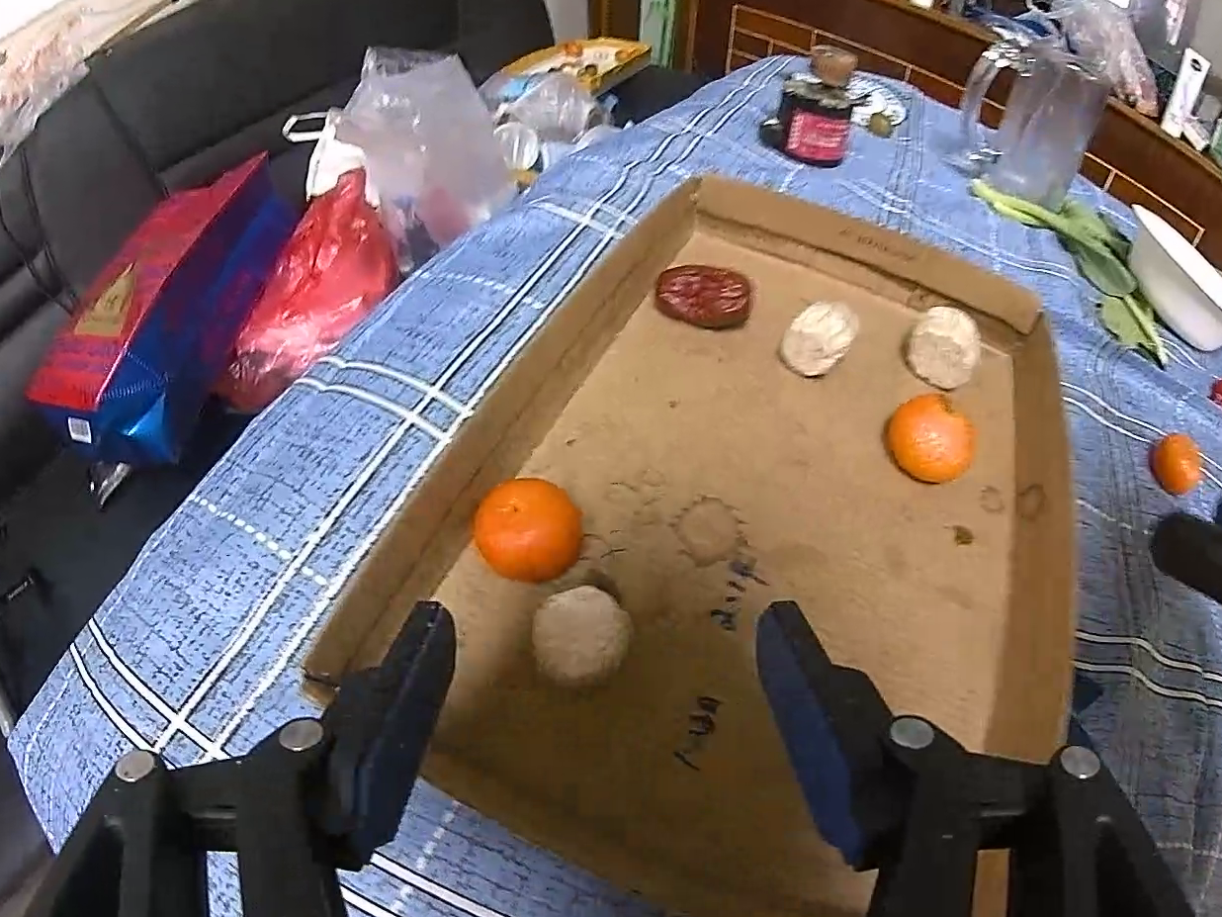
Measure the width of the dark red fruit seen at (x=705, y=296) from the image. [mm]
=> Approx. 28 mm
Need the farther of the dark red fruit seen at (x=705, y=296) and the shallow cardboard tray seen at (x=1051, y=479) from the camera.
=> The dark red fruit
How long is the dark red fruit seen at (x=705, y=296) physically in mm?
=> Approx. 43 mm
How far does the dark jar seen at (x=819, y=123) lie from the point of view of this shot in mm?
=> Approx. 369 mm
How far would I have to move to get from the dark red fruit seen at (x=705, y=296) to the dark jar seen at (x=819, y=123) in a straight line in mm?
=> Approx. 228 mm
